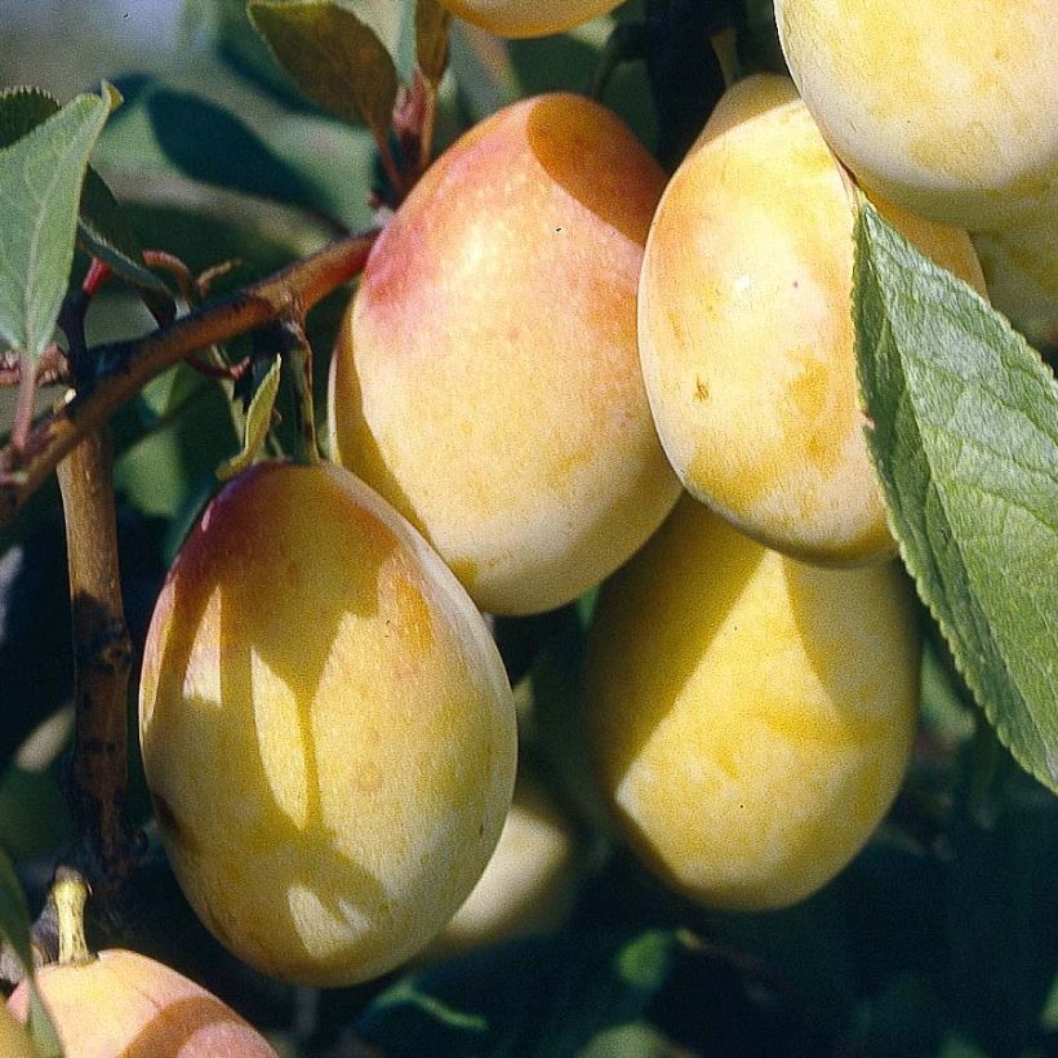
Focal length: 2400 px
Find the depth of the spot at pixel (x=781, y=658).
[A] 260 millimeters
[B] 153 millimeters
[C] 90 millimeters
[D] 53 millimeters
A
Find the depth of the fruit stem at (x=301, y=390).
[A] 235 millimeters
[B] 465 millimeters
A
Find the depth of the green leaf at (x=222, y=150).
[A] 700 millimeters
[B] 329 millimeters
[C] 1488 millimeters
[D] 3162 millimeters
B
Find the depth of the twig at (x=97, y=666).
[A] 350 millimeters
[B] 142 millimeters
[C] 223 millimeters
C
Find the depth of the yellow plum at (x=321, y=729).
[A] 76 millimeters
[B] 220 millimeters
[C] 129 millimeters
B
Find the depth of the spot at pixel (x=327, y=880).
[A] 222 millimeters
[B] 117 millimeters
A
